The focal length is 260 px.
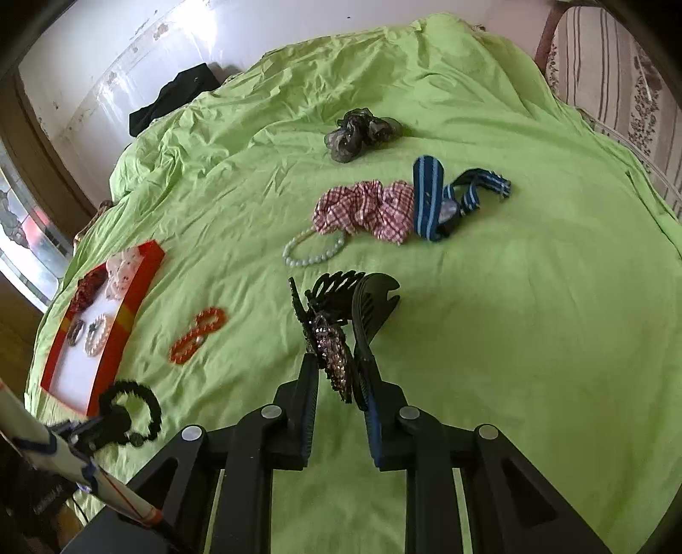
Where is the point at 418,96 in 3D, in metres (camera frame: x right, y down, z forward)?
(0.125, -0.302, 0.301)

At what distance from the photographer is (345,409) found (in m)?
0.143

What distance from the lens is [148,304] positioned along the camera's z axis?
26.1cm

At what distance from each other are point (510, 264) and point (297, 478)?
20.1 centimetres

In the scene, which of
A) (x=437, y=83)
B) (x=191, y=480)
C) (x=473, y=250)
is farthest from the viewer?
(x=437, y=83)

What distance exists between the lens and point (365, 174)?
28.7 cm

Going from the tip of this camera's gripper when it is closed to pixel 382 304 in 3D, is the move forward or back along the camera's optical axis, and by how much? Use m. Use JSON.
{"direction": "forward", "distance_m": 0.029}

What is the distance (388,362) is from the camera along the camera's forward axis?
153mm

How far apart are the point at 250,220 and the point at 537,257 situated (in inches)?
11.63

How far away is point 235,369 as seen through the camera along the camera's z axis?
0.596 feet

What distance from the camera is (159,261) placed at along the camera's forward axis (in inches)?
12.50

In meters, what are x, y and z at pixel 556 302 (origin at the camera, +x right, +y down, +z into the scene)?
(0.151, 0.005, 0.133)

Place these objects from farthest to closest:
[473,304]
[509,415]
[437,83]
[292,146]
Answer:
[292,146]
[437,83]
[473,304]
[509,415]

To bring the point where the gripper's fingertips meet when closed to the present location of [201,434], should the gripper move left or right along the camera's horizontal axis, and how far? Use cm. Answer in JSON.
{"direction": "left", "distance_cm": 4.4}

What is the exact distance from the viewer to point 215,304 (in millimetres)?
229

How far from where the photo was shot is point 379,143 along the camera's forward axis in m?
0.317

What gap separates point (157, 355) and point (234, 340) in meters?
0.098

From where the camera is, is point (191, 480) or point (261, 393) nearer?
point (191, 480)

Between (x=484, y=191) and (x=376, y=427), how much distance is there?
0.242 metres

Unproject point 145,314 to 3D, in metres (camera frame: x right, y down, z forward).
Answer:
(-0.227, 0.024, 0.252)

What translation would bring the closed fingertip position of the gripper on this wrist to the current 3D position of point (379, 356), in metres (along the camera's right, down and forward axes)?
(0.026, 0.002, 0.028)

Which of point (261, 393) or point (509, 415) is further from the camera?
point (261, 393)

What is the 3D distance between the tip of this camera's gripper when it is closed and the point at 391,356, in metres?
0.042

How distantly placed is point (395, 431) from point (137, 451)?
229 millimetres

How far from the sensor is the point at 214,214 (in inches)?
13.25

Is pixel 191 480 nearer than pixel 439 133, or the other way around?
pixel 191 480
